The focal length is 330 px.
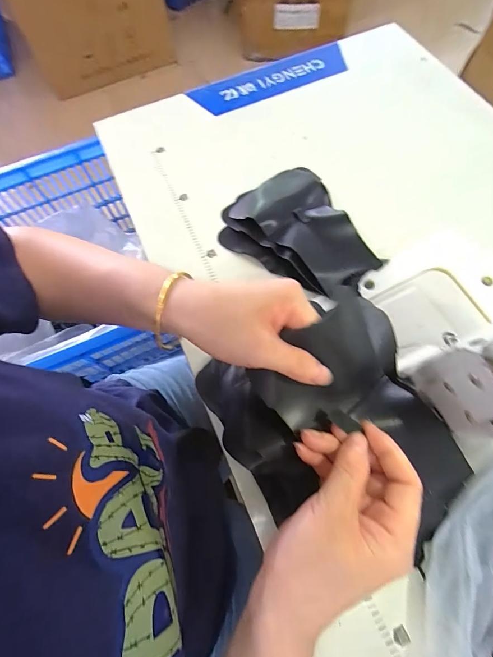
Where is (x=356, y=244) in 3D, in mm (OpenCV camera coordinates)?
(125, -96, 371)

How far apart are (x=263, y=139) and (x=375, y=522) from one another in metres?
0.525

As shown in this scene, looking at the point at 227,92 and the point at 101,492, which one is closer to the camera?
the point at 101,492

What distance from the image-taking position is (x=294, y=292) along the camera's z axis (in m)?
0.224

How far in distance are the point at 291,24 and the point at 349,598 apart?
2402 mm

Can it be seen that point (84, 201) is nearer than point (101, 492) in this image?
No

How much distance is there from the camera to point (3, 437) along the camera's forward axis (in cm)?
15.9

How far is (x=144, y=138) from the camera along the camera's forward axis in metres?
0.516

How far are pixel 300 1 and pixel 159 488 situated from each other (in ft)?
7.315

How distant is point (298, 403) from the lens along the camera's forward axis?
236 mm

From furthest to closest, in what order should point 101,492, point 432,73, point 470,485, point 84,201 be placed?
point 84,201, point 432,73, point 470,485, point 101,492

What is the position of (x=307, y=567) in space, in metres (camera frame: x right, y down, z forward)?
(0.035, 0.135, 0.185)

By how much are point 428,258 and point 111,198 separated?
759mm

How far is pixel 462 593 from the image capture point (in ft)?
0.748

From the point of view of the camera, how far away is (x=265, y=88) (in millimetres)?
517

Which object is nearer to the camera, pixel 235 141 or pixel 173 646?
pixel 173 646

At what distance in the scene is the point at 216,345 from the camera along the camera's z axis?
0.208 m

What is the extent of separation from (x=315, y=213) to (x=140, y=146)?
0.327m

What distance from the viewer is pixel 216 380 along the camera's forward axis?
1.081 feet

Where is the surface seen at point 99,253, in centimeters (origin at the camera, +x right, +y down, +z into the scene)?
(-12.4, -6.4, 27.9)

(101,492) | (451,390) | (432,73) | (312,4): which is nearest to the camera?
(101,492)

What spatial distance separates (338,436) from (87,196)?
82.4 centimetres

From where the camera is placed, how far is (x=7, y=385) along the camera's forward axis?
17.9 centimetres
